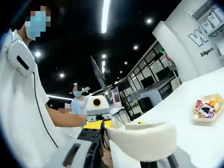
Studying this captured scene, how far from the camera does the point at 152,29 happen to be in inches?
96.51

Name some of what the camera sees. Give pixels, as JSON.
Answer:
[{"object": "thin black cable", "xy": [39, 111]}]

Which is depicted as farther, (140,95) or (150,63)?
(150,63)

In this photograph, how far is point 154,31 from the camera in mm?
2177

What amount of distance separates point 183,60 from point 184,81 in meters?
0.687

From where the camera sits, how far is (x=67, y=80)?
141.73 inches

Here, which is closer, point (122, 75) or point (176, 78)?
point (176, 78)

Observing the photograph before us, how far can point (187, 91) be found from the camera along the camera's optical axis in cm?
50.4

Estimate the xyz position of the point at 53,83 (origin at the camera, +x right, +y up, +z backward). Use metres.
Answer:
(-2.895, 0.035, -3.196)

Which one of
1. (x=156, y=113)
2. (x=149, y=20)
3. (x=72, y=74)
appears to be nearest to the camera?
(x=156, y=113)

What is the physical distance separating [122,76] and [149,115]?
496.6cm

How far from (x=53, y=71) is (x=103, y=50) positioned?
7.177ft

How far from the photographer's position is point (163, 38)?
2.001 meters

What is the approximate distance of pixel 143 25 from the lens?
2182 millimetres

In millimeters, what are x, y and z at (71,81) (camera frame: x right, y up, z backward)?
(-2140, 126, -3808)

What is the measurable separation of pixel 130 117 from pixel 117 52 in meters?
3.055

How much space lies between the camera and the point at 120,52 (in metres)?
3.403

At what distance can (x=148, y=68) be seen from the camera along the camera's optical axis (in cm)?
414.4
